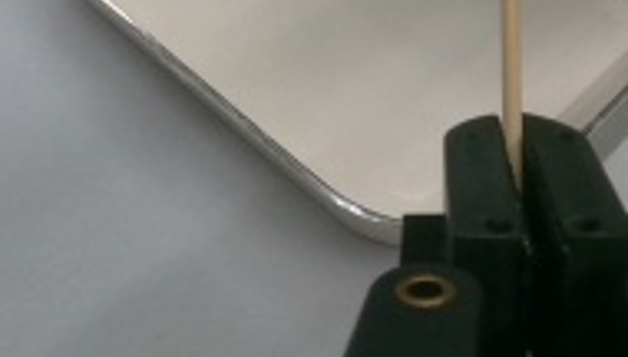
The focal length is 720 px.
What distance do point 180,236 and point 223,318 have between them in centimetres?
2.2

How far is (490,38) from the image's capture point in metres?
0.202

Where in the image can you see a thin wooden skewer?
(510, 51)

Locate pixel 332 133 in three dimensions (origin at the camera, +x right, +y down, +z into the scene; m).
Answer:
(0.005, -0.011, 0.177)

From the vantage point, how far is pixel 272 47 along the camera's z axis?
0.635 ft

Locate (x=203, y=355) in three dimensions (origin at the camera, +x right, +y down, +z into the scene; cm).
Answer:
(-2.0, 3.4, 14.4)

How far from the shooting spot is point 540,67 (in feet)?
0.646

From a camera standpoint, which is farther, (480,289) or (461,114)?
(461,114)

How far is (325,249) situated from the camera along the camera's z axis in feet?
0.523

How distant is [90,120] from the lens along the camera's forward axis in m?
0.177

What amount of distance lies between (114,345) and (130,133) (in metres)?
0.052

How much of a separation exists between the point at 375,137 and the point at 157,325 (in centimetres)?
6.6

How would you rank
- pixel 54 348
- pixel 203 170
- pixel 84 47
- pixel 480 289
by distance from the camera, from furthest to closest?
pixel 84 47
pixel 203 170
pixel 54 348
pixel 480 289

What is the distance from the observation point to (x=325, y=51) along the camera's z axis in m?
0.194

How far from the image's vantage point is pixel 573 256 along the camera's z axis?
7.2cm

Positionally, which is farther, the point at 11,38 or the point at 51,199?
the point at 11,38

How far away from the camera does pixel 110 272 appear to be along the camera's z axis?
15.4 centimetres
